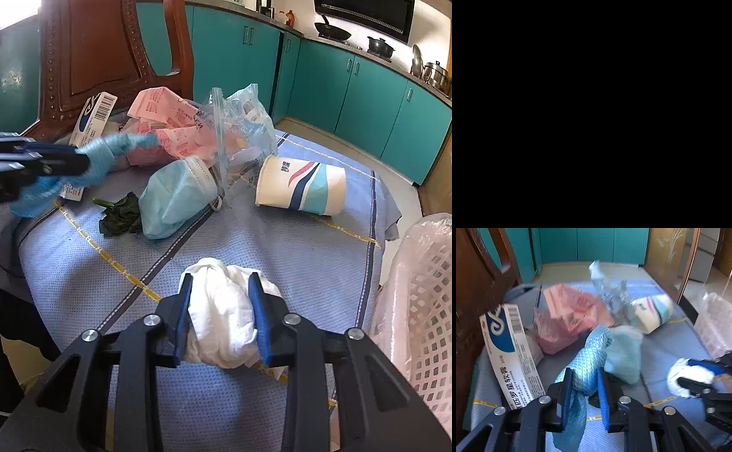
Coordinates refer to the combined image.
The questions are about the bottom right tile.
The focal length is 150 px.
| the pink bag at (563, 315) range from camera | 17.8 cm |
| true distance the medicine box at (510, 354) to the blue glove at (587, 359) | 8.6 cm |
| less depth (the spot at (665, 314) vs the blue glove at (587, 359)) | the blue glove at (587, 359) |
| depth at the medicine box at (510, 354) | 14.2 cm |
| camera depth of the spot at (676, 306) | 32.1 cm |
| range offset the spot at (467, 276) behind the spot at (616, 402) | 5.7 cm |
